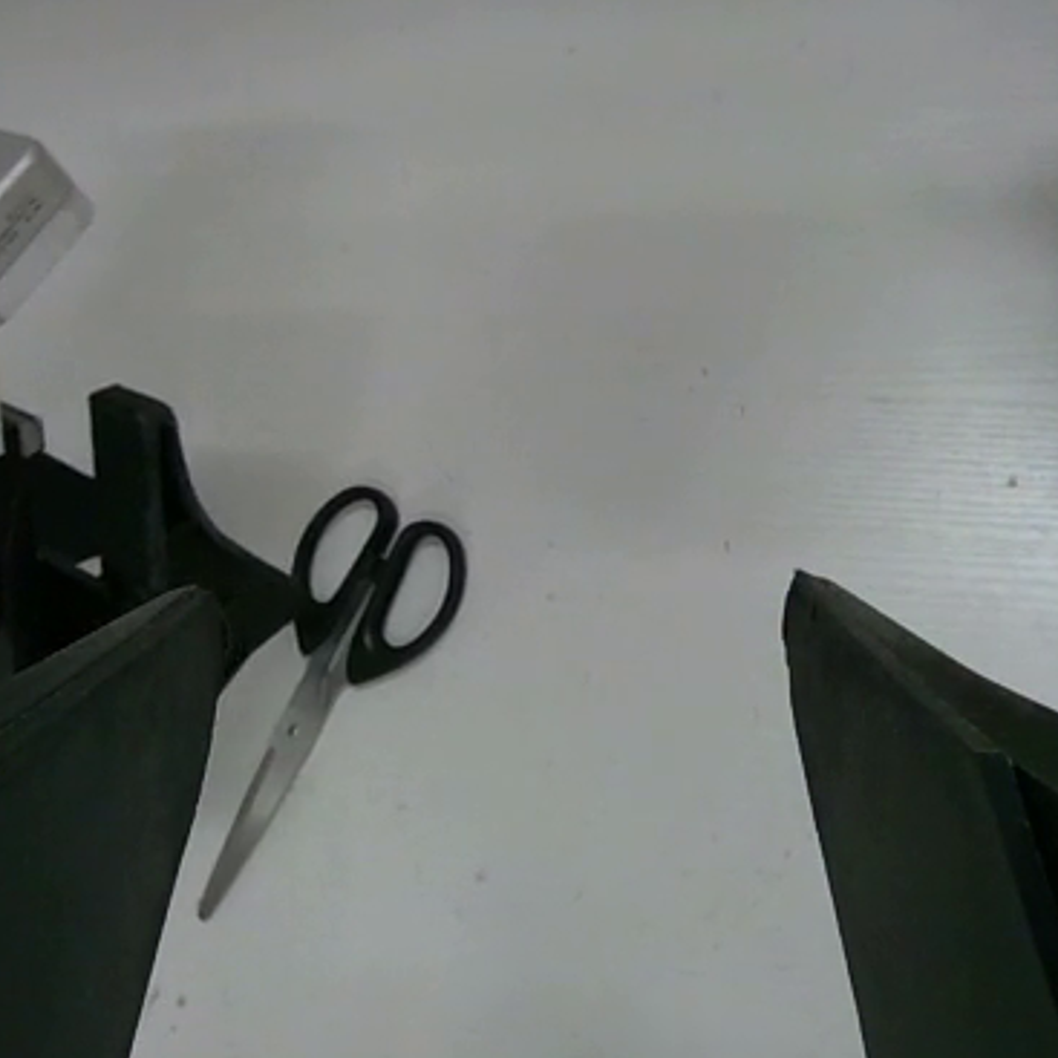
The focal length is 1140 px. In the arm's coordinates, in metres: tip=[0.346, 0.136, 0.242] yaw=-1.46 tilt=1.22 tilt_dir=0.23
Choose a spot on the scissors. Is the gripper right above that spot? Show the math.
Scissors: at (353, 618)
Where the gripper would land: (755, 741)
Gap right in the picture ≈ -0.133 m
Gap up in the picture ≈ 0.045 m
Picture right, in the arm's axes = (cos(yaw), sin(yaw)) = (cos(-1.46), sin(-1.46)) = (0.111, -0.994)
Picture up, in the arm's axes = (-sin(yaw), cos(yaw)) = (0.994, 0.111)
Move = gap right × picture right + gap up × picture up = -0.133 × (0.111, -0.994) + 0.045 × (0.994, 0.111) = (0.030, 0.137) m
New position = tip + move = (0.346, 0.136) + (0.030, 0.137) = (0.376, 0.273) m
Length of the move = √(0.030² + 0.137²) = 0.140 m
Lined up (within 0.02 m)? 0.140 ≥ 0.02, so no
